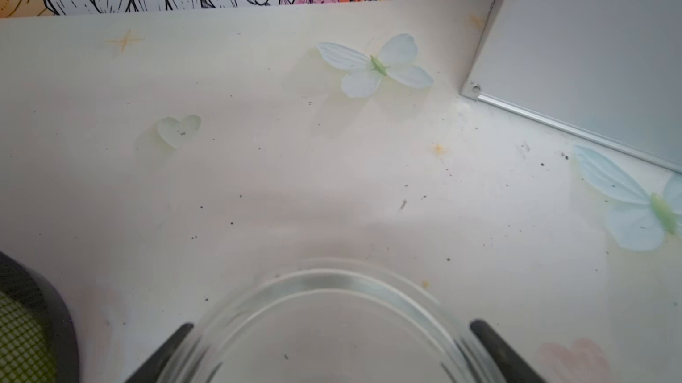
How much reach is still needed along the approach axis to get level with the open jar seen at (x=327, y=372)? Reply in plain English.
Roughly 3.0 centimetres ahead of the tips.
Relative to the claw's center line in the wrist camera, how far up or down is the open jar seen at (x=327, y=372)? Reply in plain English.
Roughly 6.9 centimetres down.
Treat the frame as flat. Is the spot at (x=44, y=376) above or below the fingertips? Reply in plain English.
The spot at (x=44, y=376) appears below the fingertips in the frame.
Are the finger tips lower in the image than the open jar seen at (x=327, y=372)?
No.
